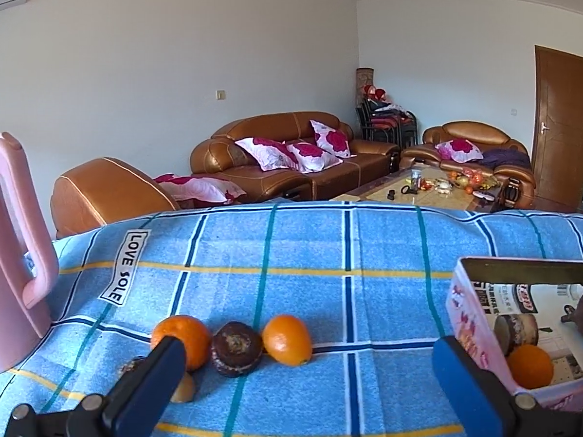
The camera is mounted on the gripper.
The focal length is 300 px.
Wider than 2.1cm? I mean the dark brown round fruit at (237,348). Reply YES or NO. YES
